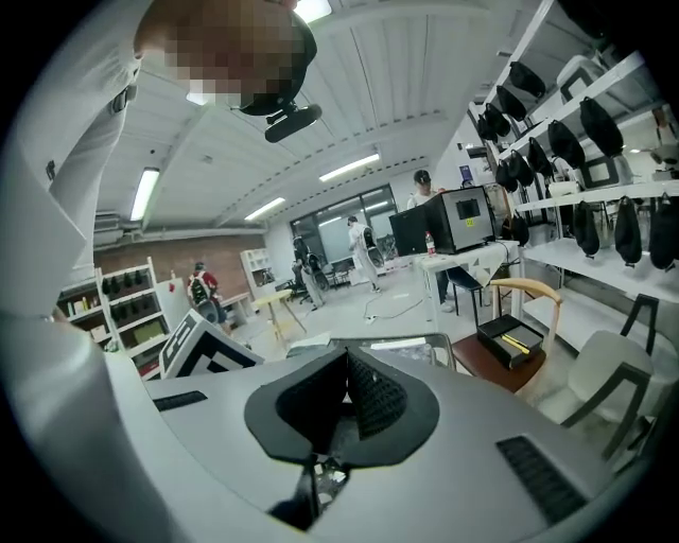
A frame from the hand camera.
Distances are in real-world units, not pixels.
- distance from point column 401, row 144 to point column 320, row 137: 1.82 m.
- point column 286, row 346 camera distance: 2.05 m.
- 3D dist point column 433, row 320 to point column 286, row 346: 1.91 m.
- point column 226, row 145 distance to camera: 1.60 m.
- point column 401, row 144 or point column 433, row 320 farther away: Point column 401, row 144.
